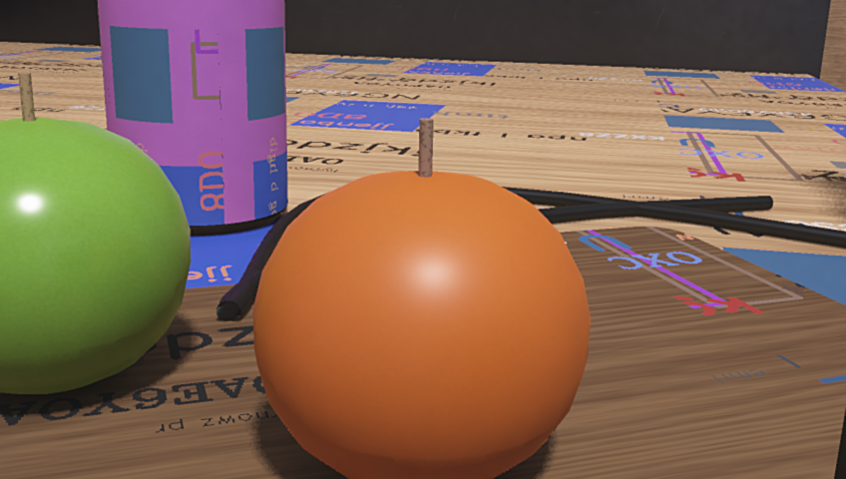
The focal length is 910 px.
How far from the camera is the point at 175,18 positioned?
304 millimetres

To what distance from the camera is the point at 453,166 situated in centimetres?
46.2

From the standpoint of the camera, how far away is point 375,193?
0.156 metres

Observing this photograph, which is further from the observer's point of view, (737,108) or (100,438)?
(737,108)

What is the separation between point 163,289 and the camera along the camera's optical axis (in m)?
0.195

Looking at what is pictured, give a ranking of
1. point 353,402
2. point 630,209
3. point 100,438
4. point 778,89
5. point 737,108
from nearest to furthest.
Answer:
point 353,402 → point 100,438 → point 630,209 → point 737,108 → point 778,89

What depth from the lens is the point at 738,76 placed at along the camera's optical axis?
0.948 meters

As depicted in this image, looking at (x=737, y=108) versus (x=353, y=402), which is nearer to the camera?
(x=353, y=402)

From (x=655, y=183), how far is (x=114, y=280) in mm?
307

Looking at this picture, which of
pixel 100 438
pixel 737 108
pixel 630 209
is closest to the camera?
pixel 100 438

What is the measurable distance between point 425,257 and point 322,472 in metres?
0.055

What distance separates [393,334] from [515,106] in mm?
561

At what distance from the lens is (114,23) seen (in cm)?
31.2

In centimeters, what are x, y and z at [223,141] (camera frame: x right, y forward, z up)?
(-7.0, 31.9, 3.4)

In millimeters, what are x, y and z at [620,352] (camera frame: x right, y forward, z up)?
(51, 234, -29)

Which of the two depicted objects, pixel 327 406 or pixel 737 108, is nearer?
pixel 327 406

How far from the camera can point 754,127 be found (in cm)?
61.2

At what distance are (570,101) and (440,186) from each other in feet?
1.911

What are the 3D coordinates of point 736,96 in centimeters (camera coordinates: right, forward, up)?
(26.8, 77.9, 12.2)

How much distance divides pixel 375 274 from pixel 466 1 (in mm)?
932

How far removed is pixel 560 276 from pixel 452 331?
24mm

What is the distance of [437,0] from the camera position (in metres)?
1.037

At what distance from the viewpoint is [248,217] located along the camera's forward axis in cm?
33.2
